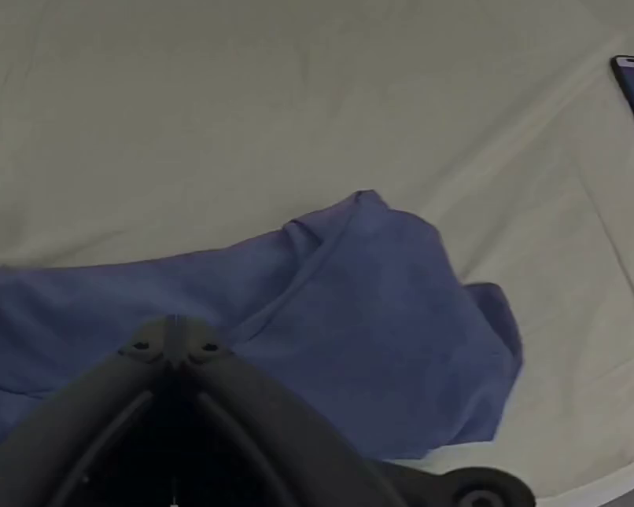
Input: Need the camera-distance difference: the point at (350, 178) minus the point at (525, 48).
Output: -8.8 cm
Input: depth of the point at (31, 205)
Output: 35.7 cm
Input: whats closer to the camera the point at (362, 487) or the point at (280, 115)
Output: The point at (362, 487)
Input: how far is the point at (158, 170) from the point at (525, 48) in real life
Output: 43.6 cm
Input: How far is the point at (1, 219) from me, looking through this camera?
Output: 34.6 cm
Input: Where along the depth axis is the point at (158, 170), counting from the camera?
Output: 38.1 cm
